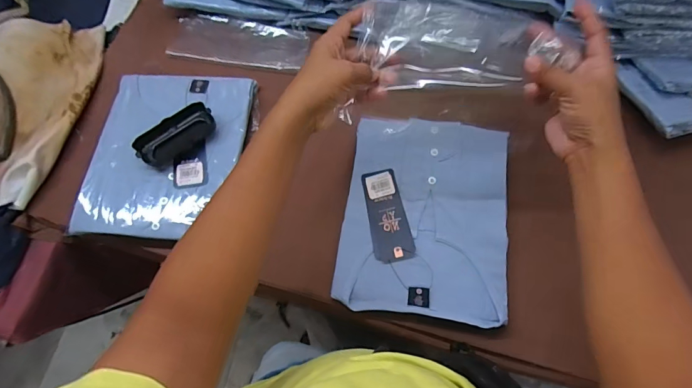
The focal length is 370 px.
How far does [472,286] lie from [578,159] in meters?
0.192

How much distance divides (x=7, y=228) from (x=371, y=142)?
545 mm

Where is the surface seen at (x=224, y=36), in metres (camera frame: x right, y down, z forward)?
(-0.213, -0.277, 0.655)

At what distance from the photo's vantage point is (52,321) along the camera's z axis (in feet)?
1.816

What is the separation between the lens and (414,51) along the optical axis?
39.6 cm

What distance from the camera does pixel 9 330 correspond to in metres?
0.533

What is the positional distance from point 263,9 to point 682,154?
0.679 meters

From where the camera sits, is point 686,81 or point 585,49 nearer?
point 585,49

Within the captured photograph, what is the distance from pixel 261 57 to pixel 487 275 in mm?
506

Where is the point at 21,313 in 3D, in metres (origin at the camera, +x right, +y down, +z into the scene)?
(-0.468, 0.172, 0.538)

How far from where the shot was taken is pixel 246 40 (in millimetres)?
654

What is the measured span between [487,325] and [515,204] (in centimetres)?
17.0

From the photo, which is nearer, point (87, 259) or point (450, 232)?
point (450, 232)

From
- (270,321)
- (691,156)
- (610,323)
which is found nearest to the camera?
(610,323)

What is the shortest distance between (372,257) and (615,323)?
0.258 metres

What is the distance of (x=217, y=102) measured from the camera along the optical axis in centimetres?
56.9

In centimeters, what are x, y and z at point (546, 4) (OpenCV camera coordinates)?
(28.8, -27.2, 53.6)

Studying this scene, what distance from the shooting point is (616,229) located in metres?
0.307

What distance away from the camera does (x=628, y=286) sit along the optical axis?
0.293m

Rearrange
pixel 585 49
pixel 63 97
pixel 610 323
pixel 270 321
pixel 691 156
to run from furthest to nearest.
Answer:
pixel 270 321 → pixel 63 97 → pixel 691 156 → pixel 585 49 → pixel 610 323

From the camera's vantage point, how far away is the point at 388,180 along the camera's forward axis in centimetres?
51.3

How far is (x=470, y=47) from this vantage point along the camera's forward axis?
0.381 m
